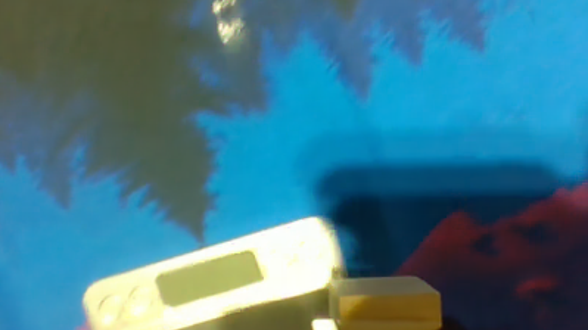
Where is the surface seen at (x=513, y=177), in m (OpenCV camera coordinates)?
(0.090, 0.005, 0.277)

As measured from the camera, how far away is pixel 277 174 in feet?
0.91

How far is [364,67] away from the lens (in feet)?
0.89

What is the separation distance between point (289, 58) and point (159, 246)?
96 mm

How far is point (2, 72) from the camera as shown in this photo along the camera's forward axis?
0.27 metres

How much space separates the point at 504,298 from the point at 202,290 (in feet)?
0.42

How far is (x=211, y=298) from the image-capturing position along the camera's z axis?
275mm

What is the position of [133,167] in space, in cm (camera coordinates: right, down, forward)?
(-6.7, 0.1, 27.6)

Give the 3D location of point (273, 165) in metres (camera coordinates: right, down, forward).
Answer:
(-0.009, 0.000, 0.276)

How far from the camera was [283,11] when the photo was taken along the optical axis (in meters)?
0.27

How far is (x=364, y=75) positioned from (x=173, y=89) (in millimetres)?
78

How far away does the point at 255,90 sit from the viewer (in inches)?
10.70

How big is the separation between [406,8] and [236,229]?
0.11m

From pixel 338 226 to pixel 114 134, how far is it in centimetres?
10.0

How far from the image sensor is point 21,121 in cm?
27.3

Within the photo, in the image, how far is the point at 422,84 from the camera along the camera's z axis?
0.892 feet

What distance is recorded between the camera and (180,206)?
278mm

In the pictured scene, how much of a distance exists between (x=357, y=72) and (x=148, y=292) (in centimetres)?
12.5
